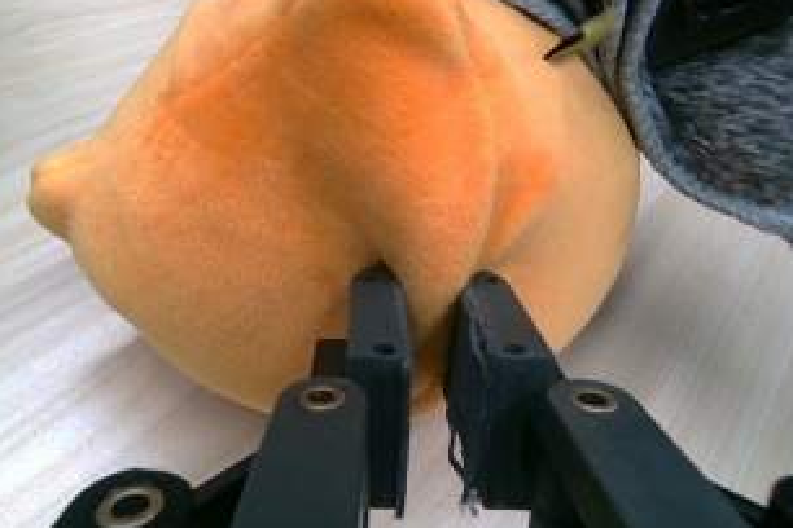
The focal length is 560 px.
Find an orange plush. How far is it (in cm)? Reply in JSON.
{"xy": [351, 130], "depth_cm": 9.0}
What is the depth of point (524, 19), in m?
0.114
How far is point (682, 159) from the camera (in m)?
0.130
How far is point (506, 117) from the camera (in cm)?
10.6
